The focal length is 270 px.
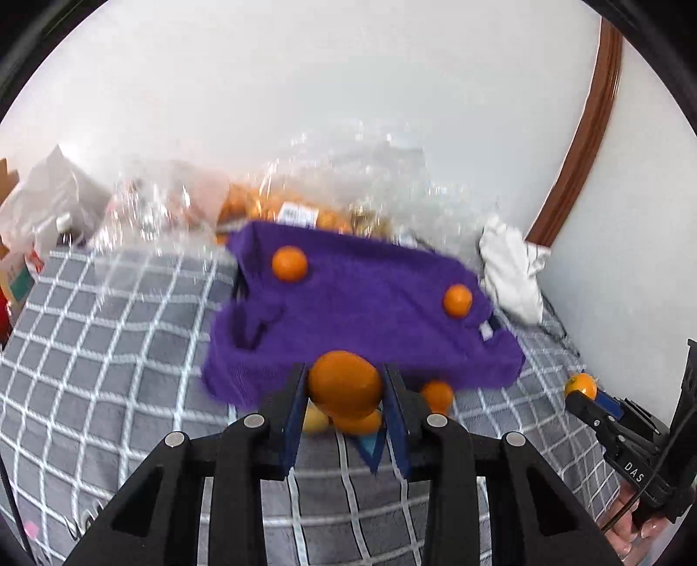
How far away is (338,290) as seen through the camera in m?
0.32

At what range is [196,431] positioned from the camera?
0.513ft

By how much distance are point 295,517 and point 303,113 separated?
0.51 m

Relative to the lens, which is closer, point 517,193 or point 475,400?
point 475,400

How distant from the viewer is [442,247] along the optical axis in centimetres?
47.8

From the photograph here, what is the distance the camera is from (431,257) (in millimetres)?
397

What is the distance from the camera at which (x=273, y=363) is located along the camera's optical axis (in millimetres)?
184

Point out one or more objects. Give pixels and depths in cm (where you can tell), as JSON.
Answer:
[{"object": "purple towel", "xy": [357, 322], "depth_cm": 28.7}, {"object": "checked blanket", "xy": [109, 348]}]

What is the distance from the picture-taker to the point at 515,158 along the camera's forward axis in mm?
465

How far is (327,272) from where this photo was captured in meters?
0.34

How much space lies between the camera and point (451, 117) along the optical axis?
1.300 feet

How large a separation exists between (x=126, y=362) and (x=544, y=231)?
34.63 inches

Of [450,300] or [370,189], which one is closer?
[450,300]

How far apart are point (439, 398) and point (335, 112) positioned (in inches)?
17.56

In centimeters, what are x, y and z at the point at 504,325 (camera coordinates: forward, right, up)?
(37.4, 25.8, -3.8)

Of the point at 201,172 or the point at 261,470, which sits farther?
the point at 201,172

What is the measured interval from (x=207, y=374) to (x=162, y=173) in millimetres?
273

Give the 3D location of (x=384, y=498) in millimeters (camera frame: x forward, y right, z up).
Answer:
(160, 30, -148)
